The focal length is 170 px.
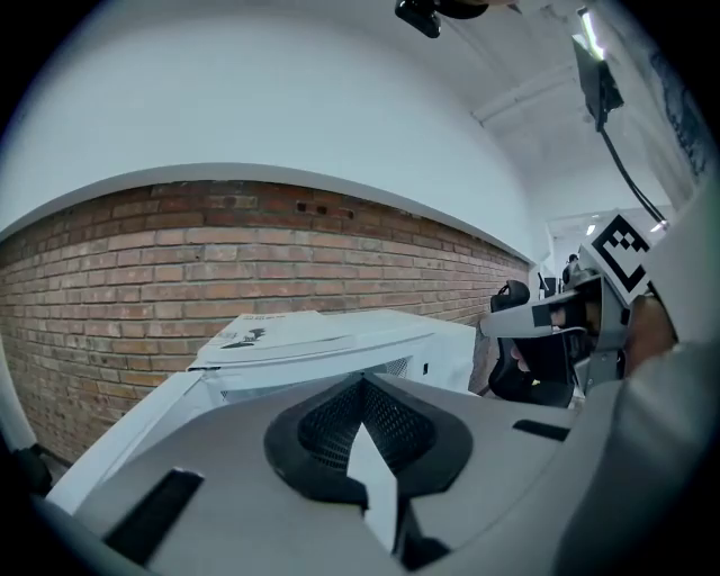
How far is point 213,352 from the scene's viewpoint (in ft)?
0.470

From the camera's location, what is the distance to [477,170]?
0.865 metres

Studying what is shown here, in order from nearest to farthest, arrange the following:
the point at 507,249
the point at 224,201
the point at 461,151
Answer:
the point at 224,201
the point at 461,151
the point at 507,249

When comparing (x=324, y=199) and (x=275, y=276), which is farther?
(x=324, y=199)

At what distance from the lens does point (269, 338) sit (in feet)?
0.666

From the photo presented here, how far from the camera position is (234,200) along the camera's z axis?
1.477 feet

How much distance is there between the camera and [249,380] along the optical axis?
0.520ft

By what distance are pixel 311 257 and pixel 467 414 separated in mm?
595

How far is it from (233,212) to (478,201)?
4.130ft

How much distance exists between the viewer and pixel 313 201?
57.4 cm

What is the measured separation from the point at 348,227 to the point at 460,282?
2.675 feet

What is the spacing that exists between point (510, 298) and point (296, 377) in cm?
134.4

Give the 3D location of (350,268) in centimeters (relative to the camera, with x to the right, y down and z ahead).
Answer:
(-4.2, -8.4, 65.2)

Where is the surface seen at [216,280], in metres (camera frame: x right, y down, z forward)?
(-0.454, -0.029, 0.439)

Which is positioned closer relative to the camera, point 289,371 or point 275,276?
point 289,371

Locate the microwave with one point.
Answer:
[370,332]

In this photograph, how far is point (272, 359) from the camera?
17.1 cm

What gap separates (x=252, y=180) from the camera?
1.535 feet
